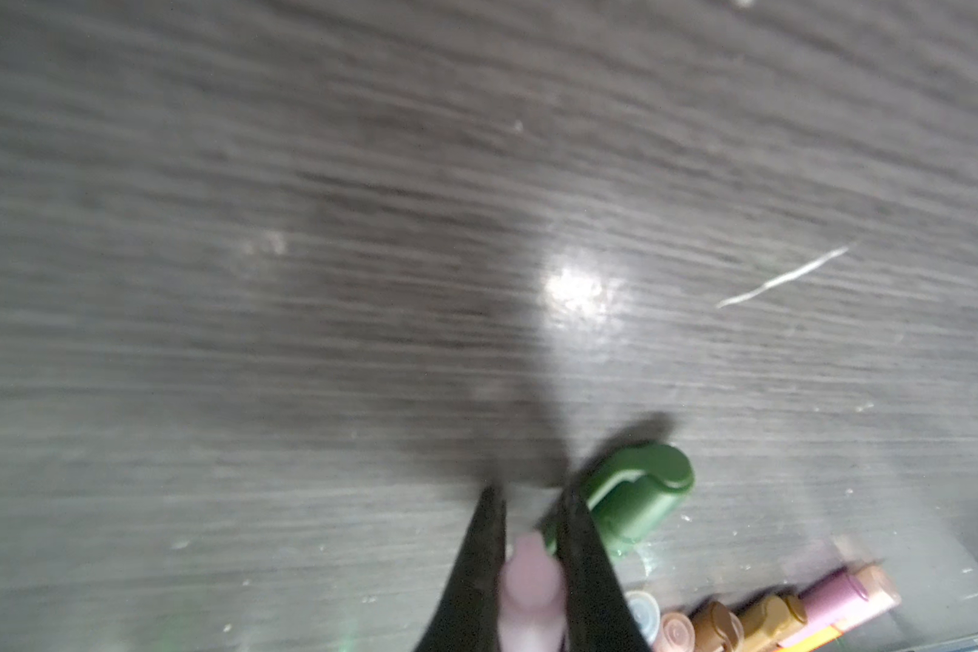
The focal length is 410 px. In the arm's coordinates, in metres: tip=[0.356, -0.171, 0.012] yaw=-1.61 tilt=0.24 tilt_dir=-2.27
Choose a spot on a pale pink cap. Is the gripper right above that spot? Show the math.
Pale pink cap: pixel (528, 589)
Spot straight below the gripper: (524, 518)
Offset right in the picture ≈ -0.002 m
Offset up in the picture ≈ 0.008 m (measured parallel to the ground, though from here the point appears below the landing spot)
Picture right, in the arm's axes = (cos(yaw), sin(yaw)) = (cos(-1.61), sin(-1.61)) = (-0.039, -0.999)
Picture up, in the arm's axes = (-sin(yaw), cos(yaw)) = (0.999, -0.039)
Move = offset right × picture right + offset up × picture up = -0.002 × (-0.039, -0.999) + 0.008 × (0.999, -0.039) = (0.008, 0.002) m
Target = tip + move = (0.356, -0.171) + (0.008, 0.002) = (0.364, -0.169) m
Distance to move = √(0.008² + 0.002²) = 0.008 m
Lined up (within 0.02 m)? 0.008 < 0.02, so yes
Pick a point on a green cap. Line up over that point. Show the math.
Green cap: pixel (636, 495)
Spot straight below the gripper: (524, 518)
Offset right in the picture ≈ 0.025 m
Offset up in the picture ≈ 0.008 m
Picture right, in the arm's axes = (cos(yaw), sin(yaw)) = (cos(-1.61), sin(-1.61)) = (-0.039, -0.999)
Picture up, in the arm's axes = (-sin(yaw), cos(yaw)) = (0.999, -0.039)
Move = offset right × picture right + offset up × picture up = 0.025 × (-0.039, -0.999) + 0.008 × (0.999, -0.039) = (0.007, -0.025) m
Target = tip + move = (0.356, -0.171) + (0.007, -0.025) = (0.363, -0.196) m
Distance to move = √(0.007² + (-0.025)²) = 0.026 m
Lined up to begin with (within 0.02 m)? 0.026 ≥ 0.02, so no
